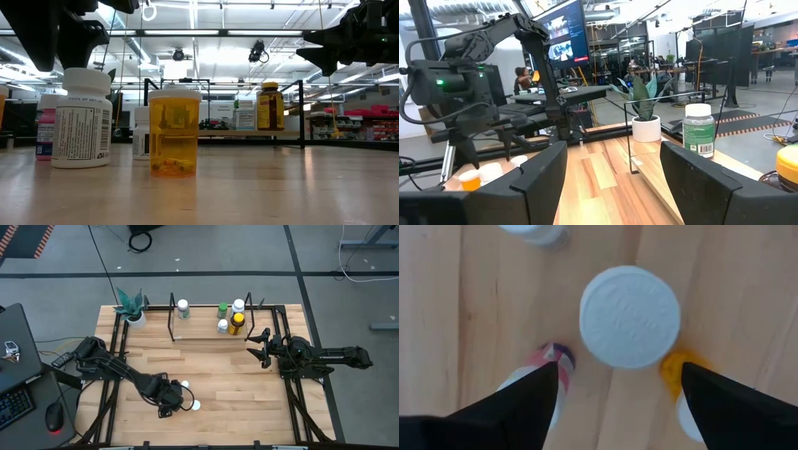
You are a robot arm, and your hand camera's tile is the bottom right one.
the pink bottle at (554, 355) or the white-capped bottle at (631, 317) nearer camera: the white-capped bottle
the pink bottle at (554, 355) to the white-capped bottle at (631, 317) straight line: 8.9 centimetres
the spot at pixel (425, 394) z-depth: 21.7 centimetres
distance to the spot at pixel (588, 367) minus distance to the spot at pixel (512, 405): 14.3 centimetres
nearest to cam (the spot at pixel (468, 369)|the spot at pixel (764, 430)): the spot at pixel (764, 430)
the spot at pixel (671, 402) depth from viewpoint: 21.6 centimetres
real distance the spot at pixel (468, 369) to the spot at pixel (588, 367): 11.0 centimetres
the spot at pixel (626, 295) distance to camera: 10.4 centimetres
